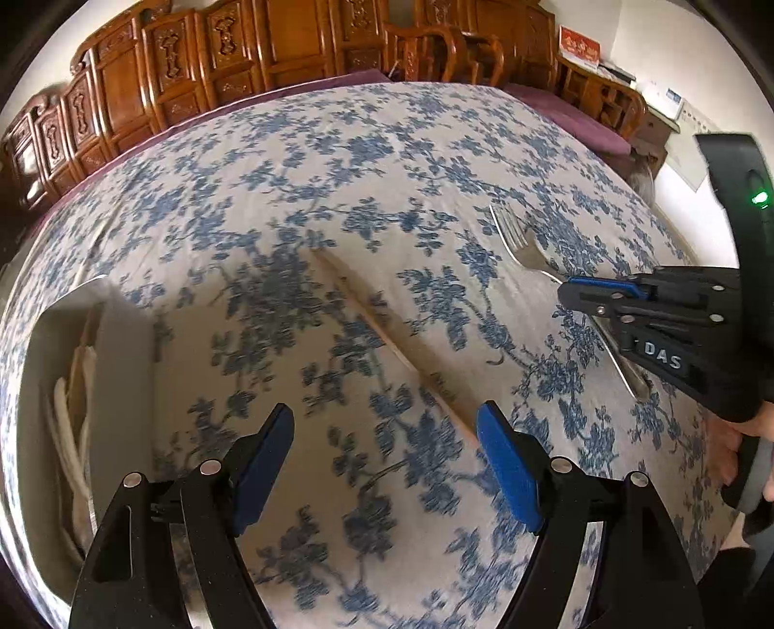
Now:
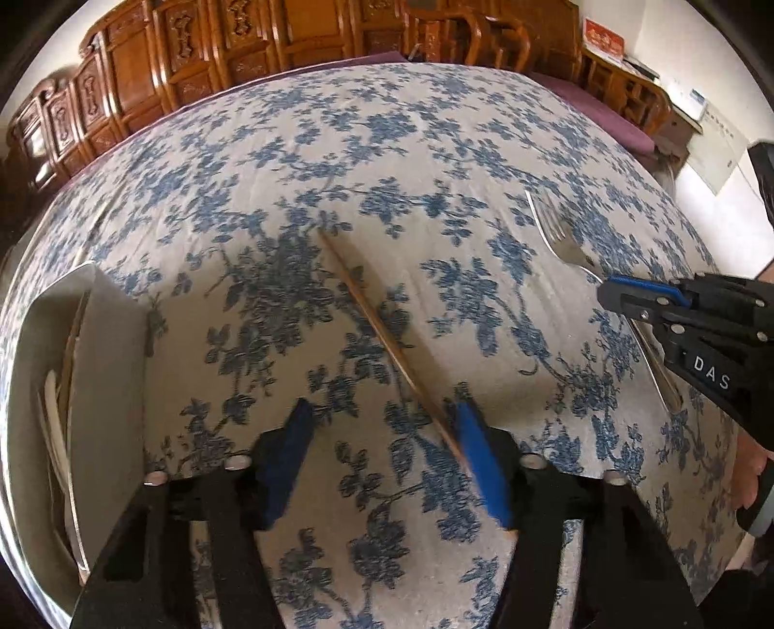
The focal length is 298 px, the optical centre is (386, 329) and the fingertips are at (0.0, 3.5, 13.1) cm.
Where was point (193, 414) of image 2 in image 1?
[200, 411]
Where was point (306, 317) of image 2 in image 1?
[299, 322]
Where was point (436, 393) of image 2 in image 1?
[413, 383]
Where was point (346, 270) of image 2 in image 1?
[332, 280]
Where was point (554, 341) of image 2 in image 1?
[518, 335]
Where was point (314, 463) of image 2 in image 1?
[309, 447]
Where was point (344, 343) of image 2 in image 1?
[332, 343]
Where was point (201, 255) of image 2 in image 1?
[202, 271]
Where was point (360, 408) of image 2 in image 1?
[347, 397]
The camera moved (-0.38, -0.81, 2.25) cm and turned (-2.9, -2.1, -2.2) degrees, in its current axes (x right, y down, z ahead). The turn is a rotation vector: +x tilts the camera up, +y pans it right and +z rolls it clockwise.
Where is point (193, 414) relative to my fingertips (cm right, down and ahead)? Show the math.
In image 1: (200, 411)
Lens distortion: too large to triangulate
Estimated depth ~ 12.2 cm
Right of the camera ~ -9.7 cm
Down from the camera ~ 4.3 cm
Offset = (right, down, depth) - fingertips = (-9.7, 4.3, 12.2) - (0.0, 3.5, 13.1) = (-9.7, 0.8, -0.9) cm
Between the fingers? no
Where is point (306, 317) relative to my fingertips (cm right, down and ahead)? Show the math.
In image 1: (299, 322)
Lens distortion: small
Without the rotation = (299, 322) rotated by (2.9, 2.1, 2.2) degrees = (311, 304)
Shift in y = 304 - 317 = -13 px
Pixels from centre = 304 - 329 = -25 px
Depth = (focal length * move down - pixels from centre * move ahead) / shift = (298 * (-0.81) - (-25) * 2.25) / (-13) = (-241.38 - (-56.25)) / (-13) = -185.13 / (-13) = 14.2 cm
Right of the camera = (x - centre x) * depth / focal length = (306 - 386) * 14.2 / 298 = -3.8 cm
Down from the camera = (y - centre y) * depth / focal length = (317 - 329) * 14.2 / 298 = -0.6 cm
Offset = (right, down, depth) - fingertips = (-3.8, -0.6, 14.2) - (0.0, 3.5, 13.1) = (-3.8, -4.1, 1.1) cm
Between the fingers? no
